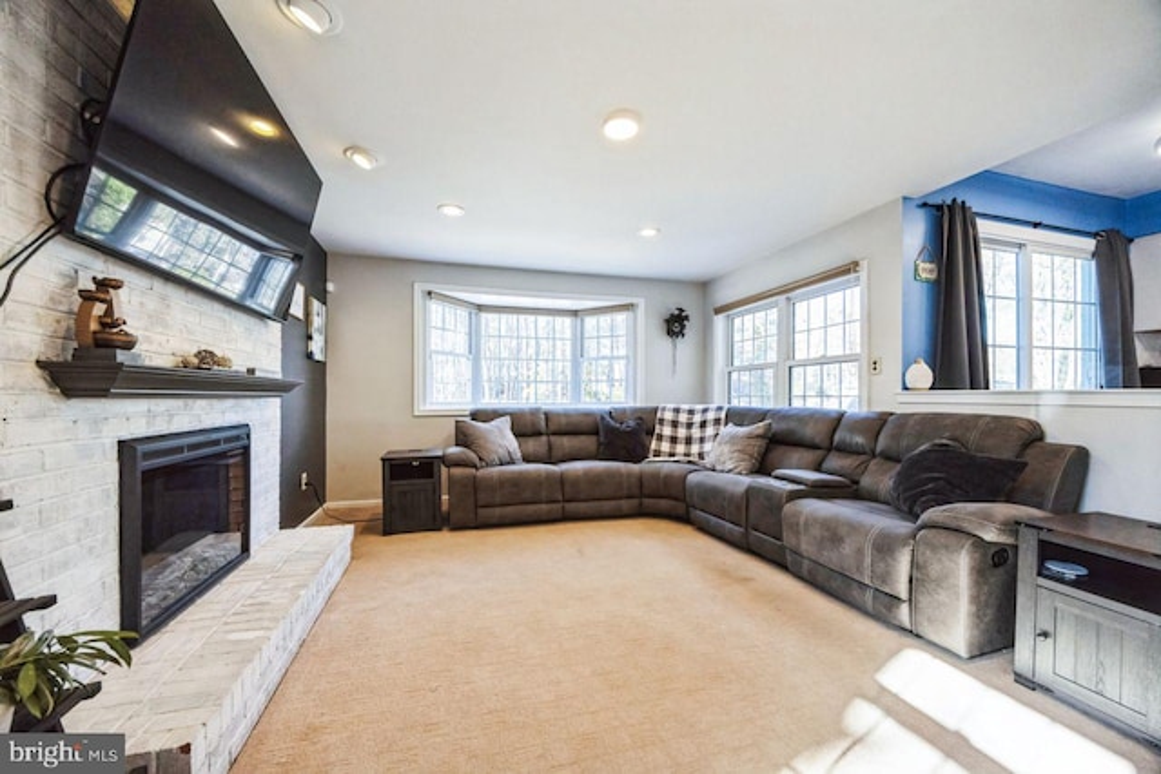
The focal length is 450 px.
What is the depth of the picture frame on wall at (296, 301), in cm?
335.0
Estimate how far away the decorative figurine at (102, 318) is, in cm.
128.1
